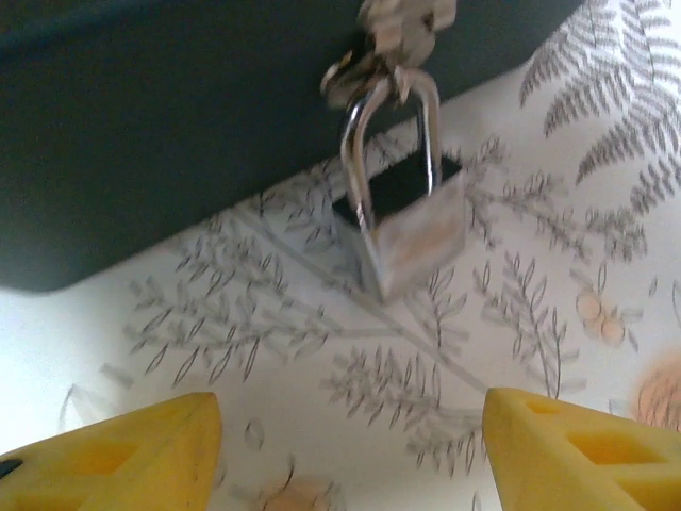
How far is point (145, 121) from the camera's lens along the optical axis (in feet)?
0.203

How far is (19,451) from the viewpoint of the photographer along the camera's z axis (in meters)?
0.067

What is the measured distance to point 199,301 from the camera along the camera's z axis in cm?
10.1

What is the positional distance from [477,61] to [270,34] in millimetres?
71

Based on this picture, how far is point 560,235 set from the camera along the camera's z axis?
12.7 centimetres

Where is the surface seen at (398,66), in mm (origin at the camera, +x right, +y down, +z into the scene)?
(10, -34, 75)

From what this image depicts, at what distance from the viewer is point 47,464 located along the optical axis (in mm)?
63

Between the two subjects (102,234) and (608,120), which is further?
(608,120)

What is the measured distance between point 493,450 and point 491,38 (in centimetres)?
9.7

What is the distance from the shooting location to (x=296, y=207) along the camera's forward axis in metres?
0.111

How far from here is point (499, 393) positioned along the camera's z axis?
8.4 cm

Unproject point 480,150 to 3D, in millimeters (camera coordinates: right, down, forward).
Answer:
(42, -32, 126)

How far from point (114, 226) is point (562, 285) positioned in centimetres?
12.0

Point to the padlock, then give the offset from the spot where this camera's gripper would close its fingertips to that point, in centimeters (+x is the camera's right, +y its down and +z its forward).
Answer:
(413, 238), offset (1.5, -3.8, 0.5)

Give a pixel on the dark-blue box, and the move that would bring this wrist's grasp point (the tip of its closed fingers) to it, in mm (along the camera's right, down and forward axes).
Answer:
(160,128), offset (-31, -54, -29)

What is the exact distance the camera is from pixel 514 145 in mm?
129

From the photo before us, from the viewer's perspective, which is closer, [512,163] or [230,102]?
[230,102]

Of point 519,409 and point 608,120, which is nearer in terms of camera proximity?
point 519,409

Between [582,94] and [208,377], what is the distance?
0.146 meters
